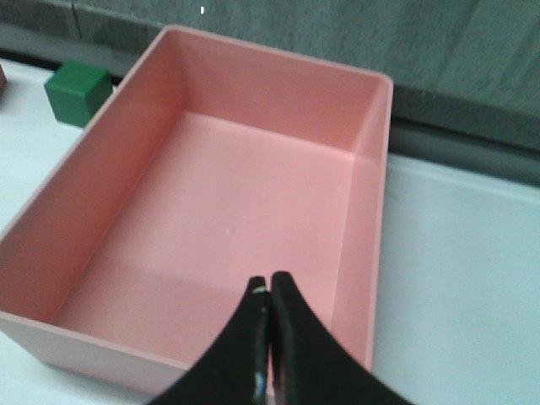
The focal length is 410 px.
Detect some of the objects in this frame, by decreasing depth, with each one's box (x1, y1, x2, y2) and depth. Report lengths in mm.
pink plastic bin: [0, 27, 392, 393], 460 mm
green cube: [44, 61, 112, 127], 442 mm

